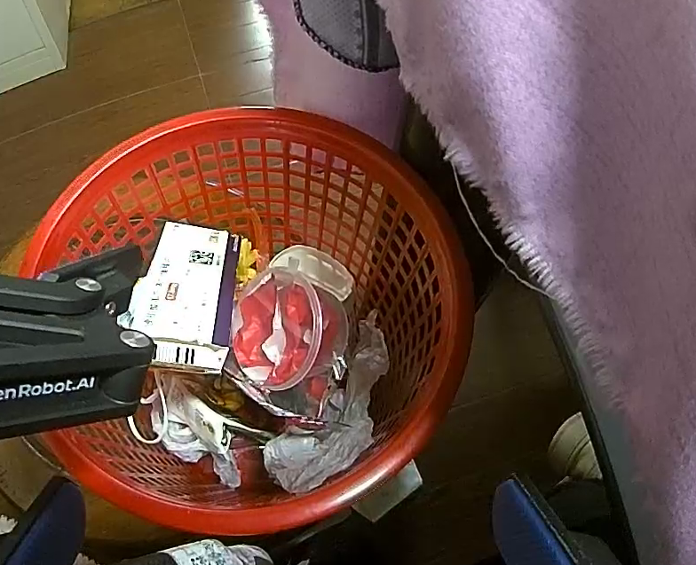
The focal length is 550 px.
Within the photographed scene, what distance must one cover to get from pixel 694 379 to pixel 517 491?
0.045 meters

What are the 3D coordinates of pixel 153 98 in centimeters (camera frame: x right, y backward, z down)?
(-38.9, -102.7, -38.5)

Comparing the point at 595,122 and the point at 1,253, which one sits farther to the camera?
the point at 1,253

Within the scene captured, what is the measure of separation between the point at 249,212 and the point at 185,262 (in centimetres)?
6.8

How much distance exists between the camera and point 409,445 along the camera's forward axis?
19.9 cm

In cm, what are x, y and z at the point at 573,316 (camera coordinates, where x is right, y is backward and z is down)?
(4.6, -10.5, 0.6)

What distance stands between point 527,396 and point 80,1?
143.6 cm

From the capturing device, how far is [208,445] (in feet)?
0.983

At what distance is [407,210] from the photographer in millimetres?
261

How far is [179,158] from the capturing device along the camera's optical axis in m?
0.272

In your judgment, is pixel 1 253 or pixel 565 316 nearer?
pixel 565 316

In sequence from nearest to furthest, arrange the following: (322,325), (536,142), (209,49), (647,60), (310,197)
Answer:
1. (647,60)
2. (536,142)
3. (322,325)
4. (310,197)
5. (209,49)

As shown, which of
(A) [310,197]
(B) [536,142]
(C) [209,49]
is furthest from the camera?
(C) [209,49]

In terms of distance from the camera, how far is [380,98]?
0.249 m

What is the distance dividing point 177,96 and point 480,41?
1.053 m

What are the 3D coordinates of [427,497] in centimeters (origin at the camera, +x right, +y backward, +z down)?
(11.0, -68.2, 28.2)

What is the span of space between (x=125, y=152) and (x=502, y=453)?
2.080ft

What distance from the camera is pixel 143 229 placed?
0.936ft

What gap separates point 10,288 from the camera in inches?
4.03

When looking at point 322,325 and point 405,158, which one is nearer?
point 322,325

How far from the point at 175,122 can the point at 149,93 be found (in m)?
0.902

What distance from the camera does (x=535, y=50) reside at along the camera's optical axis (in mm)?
96

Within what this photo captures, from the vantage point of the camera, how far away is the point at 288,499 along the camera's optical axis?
0.619ft
